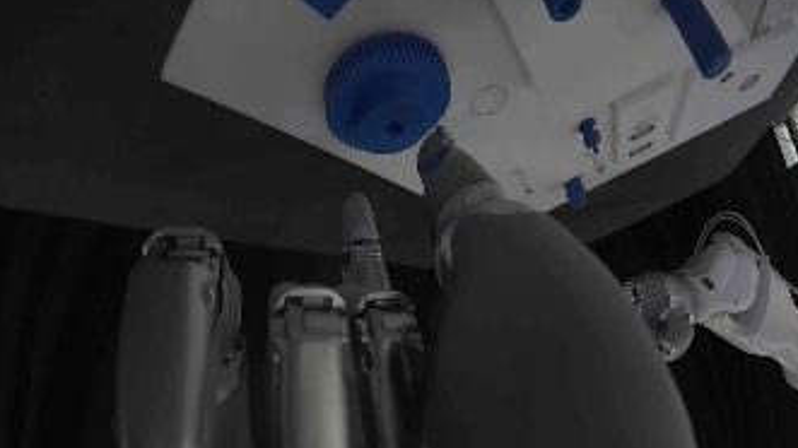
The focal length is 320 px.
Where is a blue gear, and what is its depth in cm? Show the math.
Pixel: (389, 90)
Edge pixels: (339, 138), (433, 44)
Apparent span = sqrt((433 - 339)^2 + (138 - 44)^2) = 133 px
Actual span ≈ 5.5 cm
Distance from the camera = focal length * actual span / apparent span = 320 * 5.5 / 133 = 13.2 cm
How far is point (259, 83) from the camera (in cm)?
12.1
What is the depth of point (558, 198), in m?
0.36
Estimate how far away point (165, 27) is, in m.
0.09
